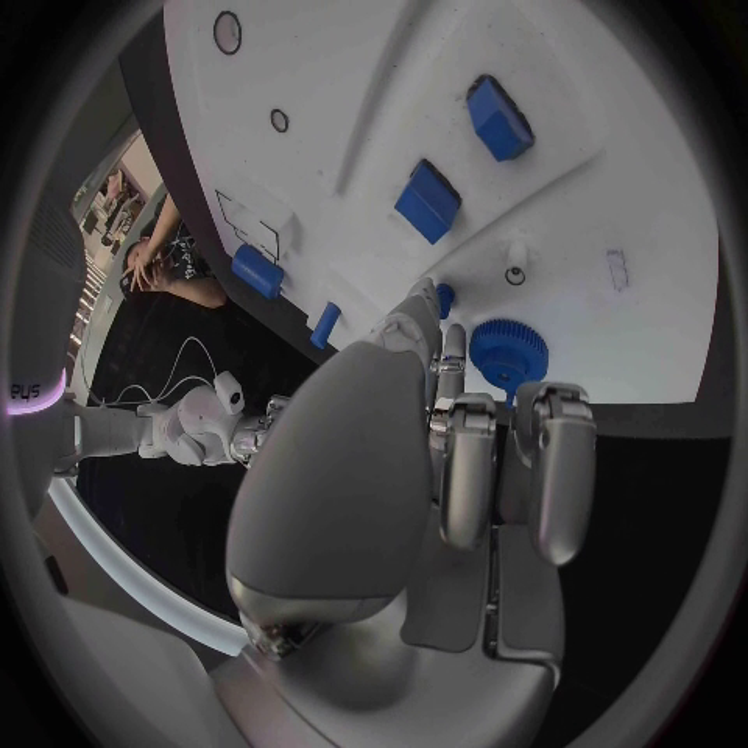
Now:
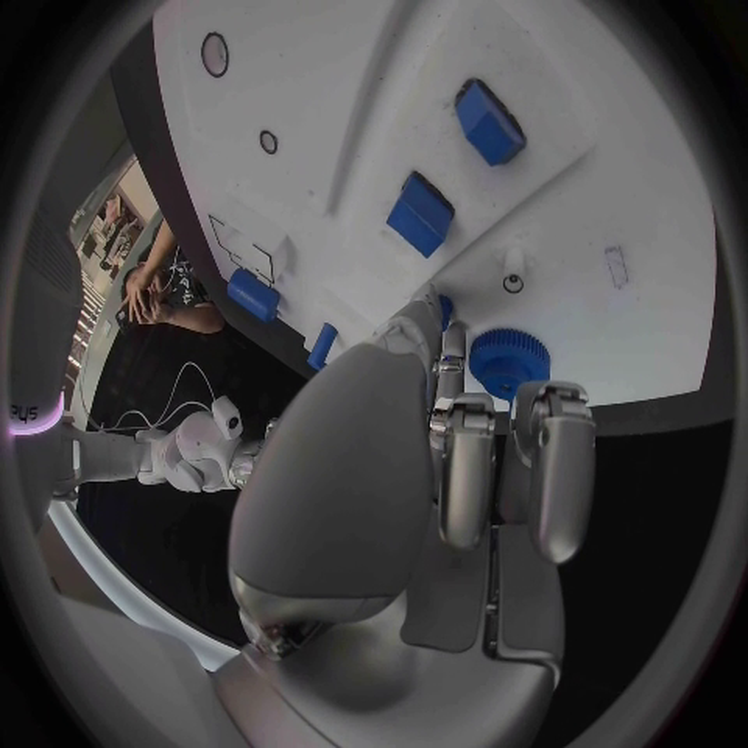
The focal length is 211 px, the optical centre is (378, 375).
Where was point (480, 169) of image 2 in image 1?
[488, 163]
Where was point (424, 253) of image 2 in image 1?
[430, 239]
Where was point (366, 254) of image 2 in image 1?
[373, 236]
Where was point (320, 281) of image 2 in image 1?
[325, 260]
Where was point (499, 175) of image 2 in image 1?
[506, 170]
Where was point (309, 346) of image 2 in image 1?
[312, 325]
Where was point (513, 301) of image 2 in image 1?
[514, 293]
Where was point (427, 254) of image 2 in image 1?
[433, 241]
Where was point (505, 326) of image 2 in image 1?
[506, 317]
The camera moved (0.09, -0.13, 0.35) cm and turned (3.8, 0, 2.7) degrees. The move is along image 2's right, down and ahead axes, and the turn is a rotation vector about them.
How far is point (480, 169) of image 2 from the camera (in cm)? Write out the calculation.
In image 1: (488, 163)
Lens distortion: too large to triangulate
Depth by eye ≈ 5.8 cm
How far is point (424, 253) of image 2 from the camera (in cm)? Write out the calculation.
In image 1: (430, 239)
Lens distortion: too large to triangulate
Depth by eye ≈ 8.0 cm
